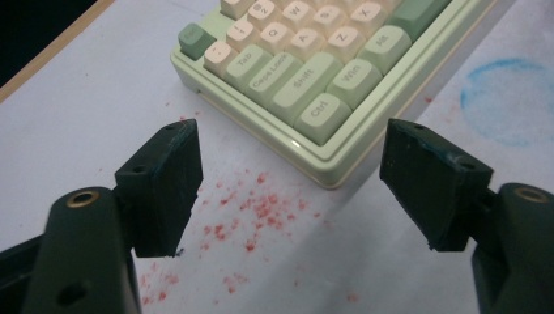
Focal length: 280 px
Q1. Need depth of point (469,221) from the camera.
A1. 8.0 cm.

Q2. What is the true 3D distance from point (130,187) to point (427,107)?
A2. 20.3 cm.

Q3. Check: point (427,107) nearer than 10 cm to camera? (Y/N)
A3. N.

